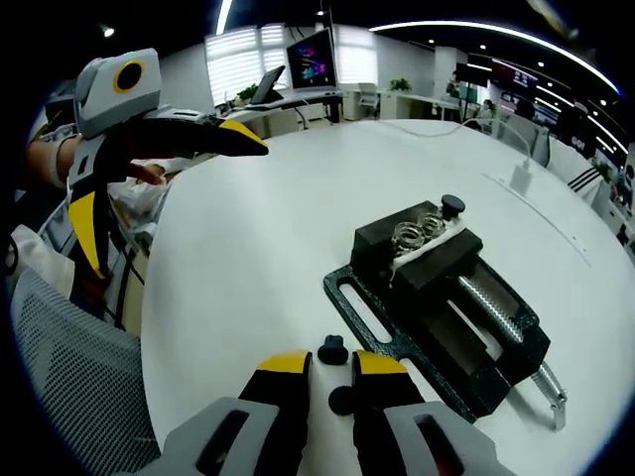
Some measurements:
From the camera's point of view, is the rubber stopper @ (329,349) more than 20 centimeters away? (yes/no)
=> no
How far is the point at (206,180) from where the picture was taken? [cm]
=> 35.1 centimeters
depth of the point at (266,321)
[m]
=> 0.144 meters
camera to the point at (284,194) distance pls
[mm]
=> 272 millimeters
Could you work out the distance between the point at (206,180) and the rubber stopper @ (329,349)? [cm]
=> 39.0 centimeters
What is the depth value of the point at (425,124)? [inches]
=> 25.5 inches
